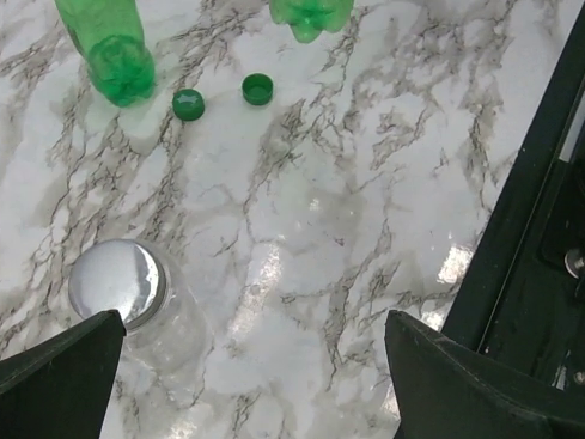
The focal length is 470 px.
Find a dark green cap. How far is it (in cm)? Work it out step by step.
Location: (188, 102)
Edges: (188, 89), (188, 121)
Span in pixels = 121 - 89 = 32 px
Real span: about 3.1 cm
Distance from the camera = focal length * real span / span in pixels = 470 * 3.1 / 32 = 45.5 cm
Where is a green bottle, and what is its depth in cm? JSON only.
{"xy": [95, 1], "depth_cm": 34.6}
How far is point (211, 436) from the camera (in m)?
0.354
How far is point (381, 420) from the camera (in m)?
0.361
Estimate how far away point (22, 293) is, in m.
0.388
